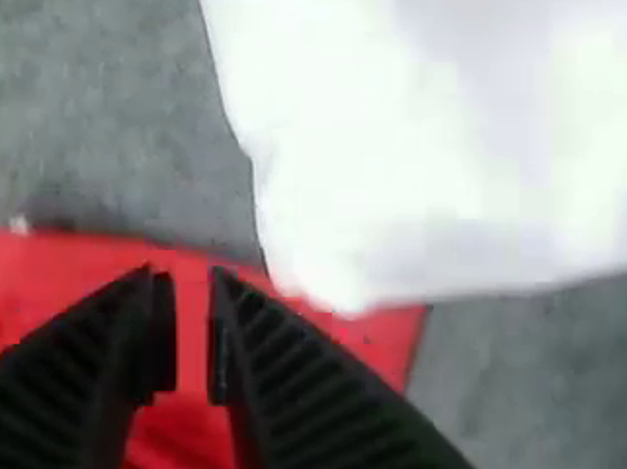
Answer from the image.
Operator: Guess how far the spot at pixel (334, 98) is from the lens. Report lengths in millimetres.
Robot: 185mm.
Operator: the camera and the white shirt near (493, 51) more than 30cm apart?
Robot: No.
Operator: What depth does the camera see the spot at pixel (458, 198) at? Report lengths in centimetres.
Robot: 18.9cm.
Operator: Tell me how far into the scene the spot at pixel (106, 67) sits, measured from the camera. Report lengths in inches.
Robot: 7.8in.
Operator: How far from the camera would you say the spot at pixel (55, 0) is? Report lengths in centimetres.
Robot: 19.2cm.
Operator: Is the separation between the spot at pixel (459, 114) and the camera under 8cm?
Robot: No.
